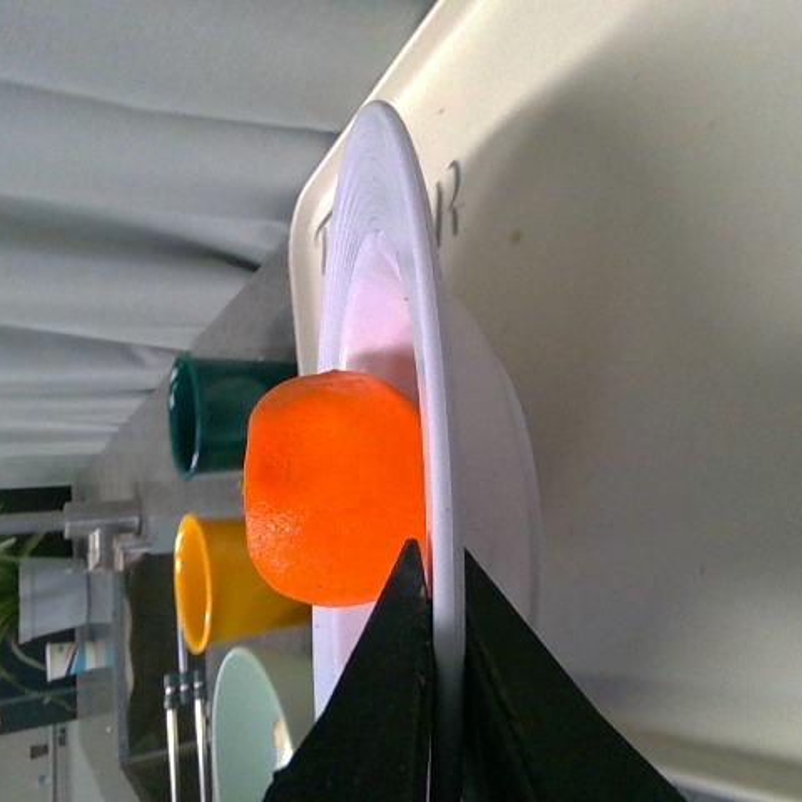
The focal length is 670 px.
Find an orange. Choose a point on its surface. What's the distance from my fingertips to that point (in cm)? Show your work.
Where the fingertips would meet: at (412, 558), depth: about 10.0 cm
Orange: at (335, 497), depth: about 15.3 cm
Ahead = object depth - fingertip depth = 15.3 - 10.0 = 5.3 cm
Right of the fingertips: about -1.4 cm
Down from the fingertips: about -0.2 cm
Straight-line distance = sqrt(ahead^2 + right^2 + down^2) = sqrt(5.3^2 + (-1.4)^2 + (-0.2)^2) = 5.5 cm
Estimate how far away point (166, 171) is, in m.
0.333
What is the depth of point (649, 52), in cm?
17.7
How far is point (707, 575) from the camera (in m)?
0.163
